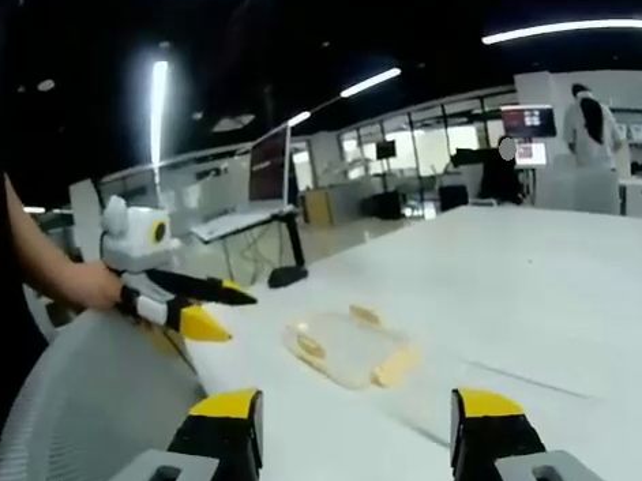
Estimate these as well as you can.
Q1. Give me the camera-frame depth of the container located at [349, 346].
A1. Approximately 37 cm.

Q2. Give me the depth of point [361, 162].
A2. Approximately 522 cm.

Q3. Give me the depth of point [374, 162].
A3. Approximately 519 cm.

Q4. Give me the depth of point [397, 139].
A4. Approximately 519 cm.

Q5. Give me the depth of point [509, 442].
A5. Approximately 5 cm.

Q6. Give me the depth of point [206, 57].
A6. Approximately 279 cm.

